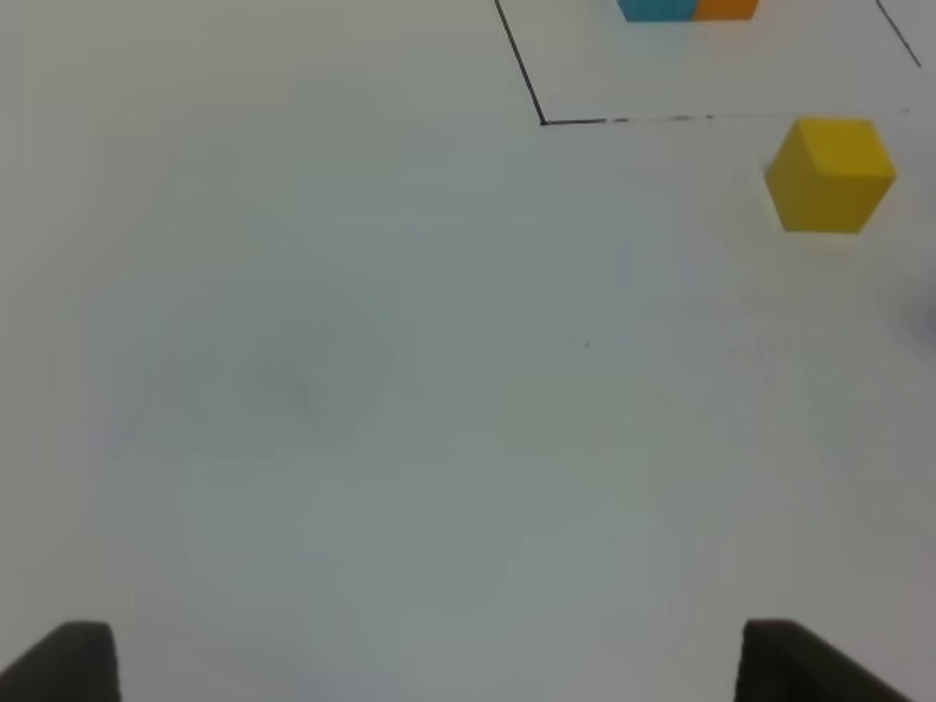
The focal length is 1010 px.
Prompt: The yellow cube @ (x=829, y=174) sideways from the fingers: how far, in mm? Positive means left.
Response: -194

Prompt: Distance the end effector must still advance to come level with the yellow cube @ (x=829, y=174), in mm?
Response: 377

